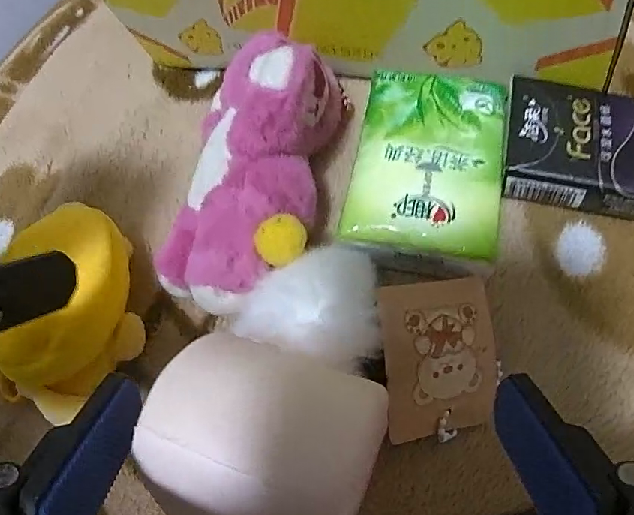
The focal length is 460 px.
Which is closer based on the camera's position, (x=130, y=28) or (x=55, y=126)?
(x=130, y=28)

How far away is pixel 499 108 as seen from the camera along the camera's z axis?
0.155 meters

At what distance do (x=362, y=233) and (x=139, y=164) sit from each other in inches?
5.72

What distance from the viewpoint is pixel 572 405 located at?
13.3 centimetres

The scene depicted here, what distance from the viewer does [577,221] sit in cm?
15.7

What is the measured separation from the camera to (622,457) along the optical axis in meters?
0.119

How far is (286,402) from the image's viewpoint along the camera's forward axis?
3.76 inches

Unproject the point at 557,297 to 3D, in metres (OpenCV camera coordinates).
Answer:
(0.086, 0.015, 0.150)

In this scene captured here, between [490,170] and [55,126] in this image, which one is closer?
[490,170]

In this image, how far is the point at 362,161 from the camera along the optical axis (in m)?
0.156

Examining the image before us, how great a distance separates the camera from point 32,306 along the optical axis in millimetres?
119

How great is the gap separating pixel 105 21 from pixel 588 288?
14.38 inches

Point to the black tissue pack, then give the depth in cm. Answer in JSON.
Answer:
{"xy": [581, 149], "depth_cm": 14.3}

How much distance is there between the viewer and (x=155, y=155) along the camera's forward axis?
0.231 meters

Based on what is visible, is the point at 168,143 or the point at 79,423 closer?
the point at 79,423

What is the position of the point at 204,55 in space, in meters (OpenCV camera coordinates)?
(-0.061, -0.108, 0.228)

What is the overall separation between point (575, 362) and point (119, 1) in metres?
0.259

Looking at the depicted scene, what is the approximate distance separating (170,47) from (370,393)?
214 millimetres
